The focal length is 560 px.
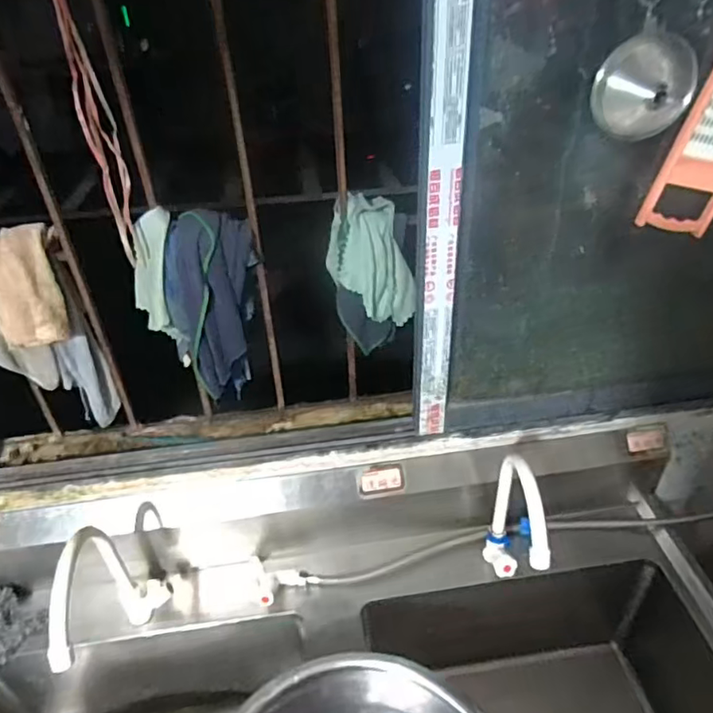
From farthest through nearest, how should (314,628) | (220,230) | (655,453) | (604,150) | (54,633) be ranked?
(655,453) → (314,628) → (220,230) → (604,150) → (54,633)

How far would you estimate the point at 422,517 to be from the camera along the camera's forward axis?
103.5cm

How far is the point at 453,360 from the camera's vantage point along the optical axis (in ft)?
2.794

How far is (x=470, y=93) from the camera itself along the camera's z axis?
657 millimetres

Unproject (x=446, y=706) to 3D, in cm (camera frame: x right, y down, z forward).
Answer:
(10.9, 42.6, 69.9)

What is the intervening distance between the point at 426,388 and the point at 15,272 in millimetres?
608

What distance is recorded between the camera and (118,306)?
3.202 ft

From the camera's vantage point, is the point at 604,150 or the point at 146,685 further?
the point at 146,685

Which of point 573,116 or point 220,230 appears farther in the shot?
point 220,230

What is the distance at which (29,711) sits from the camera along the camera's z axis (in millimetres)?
994

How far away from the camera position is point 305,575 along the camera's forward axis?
93.2 centimetres

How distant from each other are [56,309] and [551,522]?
0.874 metres

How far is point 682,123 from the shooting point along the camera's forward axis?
678 mm

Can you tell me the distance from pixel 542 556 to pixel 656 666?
51.5 centimetres

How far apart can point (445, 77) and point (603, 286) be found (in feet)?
1.305

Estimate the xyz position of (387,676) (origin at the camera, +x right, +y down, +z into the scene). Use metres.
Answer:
(0.039, 0.408, 0.729)

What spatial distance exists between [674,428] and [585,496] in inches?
8.25

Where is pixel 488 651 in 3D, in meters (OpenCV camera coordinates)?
(0.244, 0.547, 1.063)

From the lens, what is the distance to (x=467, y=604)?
42.01 inches

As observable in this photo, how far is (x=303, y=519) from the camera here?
3.299ft

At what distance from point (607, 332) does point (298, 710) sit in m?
0.680

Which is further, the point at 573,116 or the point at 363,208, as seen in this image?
the point at 363,208

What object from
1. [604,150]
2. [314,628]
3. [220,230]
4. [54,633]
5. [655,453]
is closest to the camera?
[54,633]
